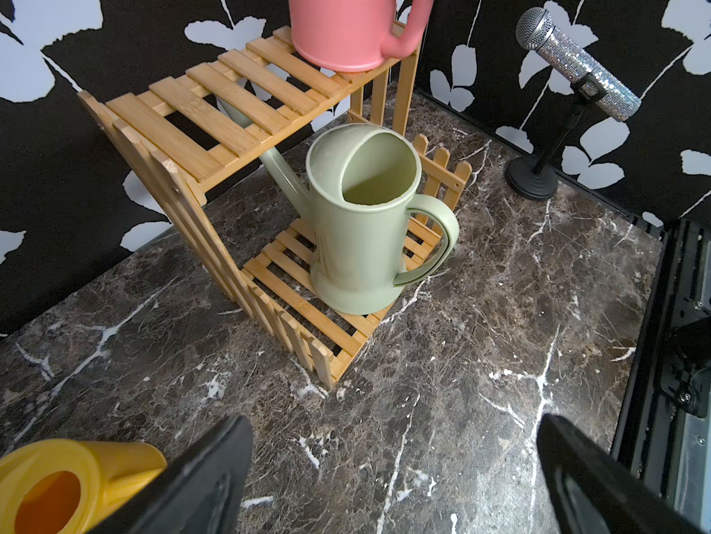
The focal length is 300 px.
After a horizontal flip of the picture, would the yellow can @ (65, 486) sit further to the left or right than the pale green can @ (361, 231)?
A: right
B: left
A
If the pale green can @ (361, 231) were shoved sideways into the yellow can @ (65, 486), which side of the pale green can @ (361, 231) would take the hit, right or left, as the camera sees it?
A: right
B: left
B
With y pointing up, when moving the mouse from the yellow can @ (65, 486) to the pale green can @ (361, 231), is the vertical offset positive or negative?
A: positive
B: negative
A
